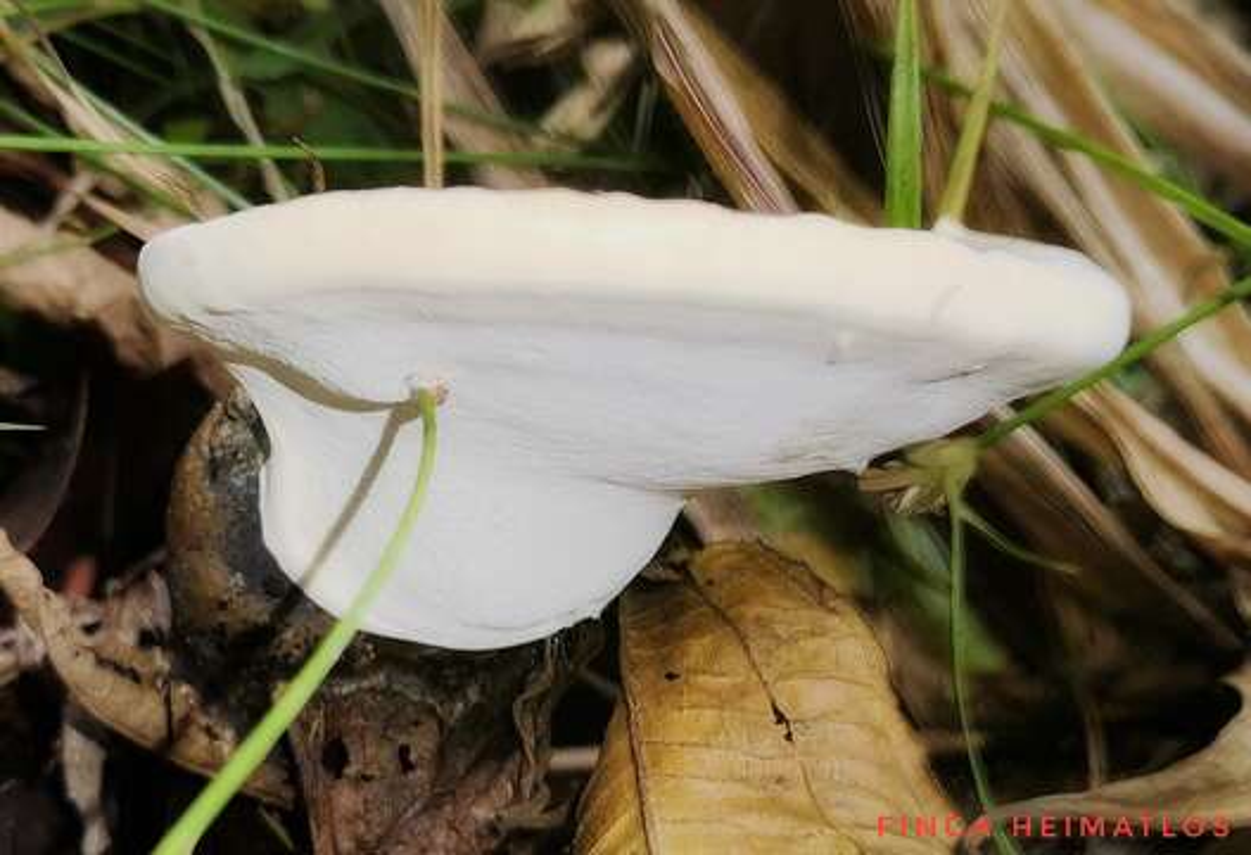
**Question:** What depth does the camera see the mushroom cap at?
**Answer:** 15.9 cm

